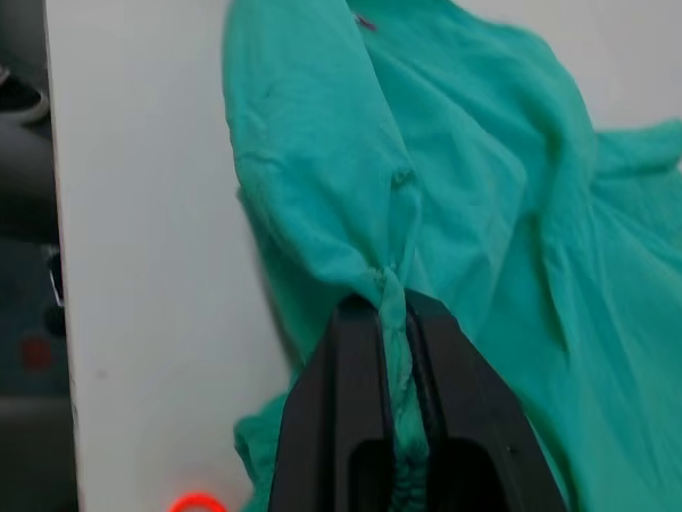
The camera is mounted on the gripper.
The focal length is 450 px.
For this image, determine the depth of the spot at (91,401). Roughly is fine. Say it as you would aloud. seventeen centimetres
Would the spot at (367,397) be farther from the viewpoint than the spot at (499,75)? no
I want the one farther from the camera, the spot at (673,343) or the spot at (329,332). the spot at (673,343)
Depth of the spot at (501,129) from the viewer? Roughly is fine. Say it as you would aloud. twenty-two centimetres
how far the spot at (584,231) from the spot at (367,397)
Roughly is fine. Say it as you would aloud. eighteen centimetres
